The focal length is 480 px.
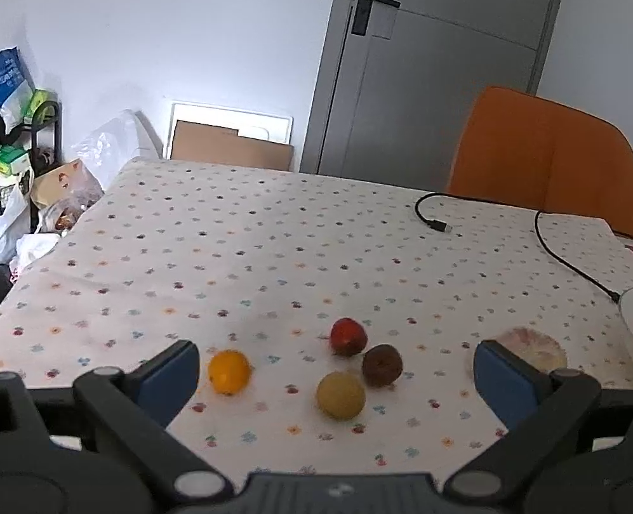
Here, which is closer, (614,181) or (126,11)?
(614,181)

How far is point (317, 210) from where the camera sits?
0.502 meters

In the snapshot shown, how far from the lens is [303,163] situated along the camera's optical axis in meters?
1.792

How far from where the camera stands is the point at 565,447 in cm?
7.1

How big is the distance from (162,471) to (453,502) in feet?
0.139

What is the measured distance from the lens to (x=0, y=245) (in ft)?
4.430

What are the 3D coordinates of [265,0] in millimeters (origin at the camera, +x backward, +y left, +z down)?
(-1505, 193, -909)

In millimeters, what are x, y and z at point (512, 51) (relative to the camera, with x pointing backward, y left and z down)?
(-1622, -763, -803)

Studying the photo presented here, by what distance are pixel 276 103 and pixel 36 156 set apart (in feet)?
3.091

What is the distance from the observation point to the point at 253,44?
1.580 meters

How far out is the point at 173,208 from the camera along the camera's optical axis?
449 mm

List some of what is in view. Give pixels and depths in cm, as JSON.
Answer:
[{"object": "red fruit", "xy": [346, 335], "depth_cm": 29.9}, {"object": "dark brown fruit", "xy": [381, 364], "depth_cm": 28.0}, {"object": "yellow-green fruit", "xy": [339, 395], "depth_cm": 25.1}]

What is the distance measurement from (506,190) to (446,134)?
3.485ft

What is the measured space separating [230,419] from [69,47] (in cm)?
178.3

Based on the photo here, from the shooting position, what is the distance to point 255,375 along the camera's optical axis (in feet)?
0.912

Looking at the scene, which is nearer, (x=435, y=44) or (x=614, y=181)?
(x=614, y=181)

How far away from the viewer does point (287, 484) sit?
6.0 centimetres
